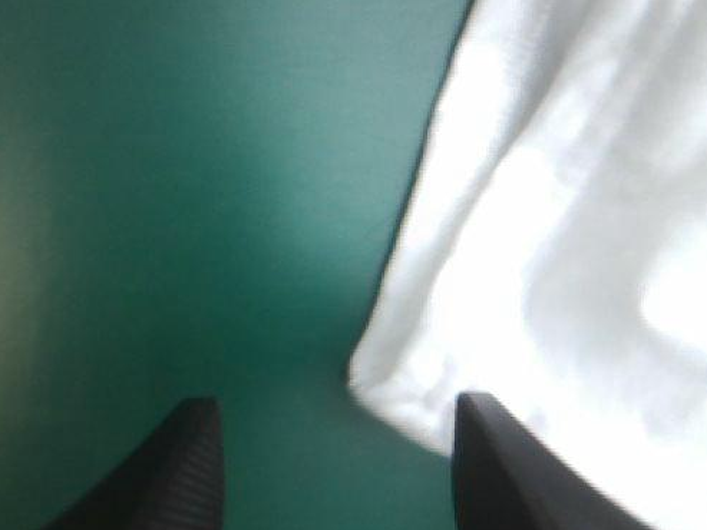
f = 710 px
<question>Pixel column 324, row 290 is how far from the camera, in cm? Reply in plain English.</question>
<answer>The camera is 17.4 centimetres from pixel column 324, row 290.</answer>
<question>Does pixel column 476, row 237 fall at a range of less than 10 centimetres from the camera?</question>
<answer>No.</answer>
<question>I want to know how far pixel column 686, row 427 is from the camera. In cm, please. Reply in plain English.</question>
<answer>It's 18.7 centimetres away.</answer>
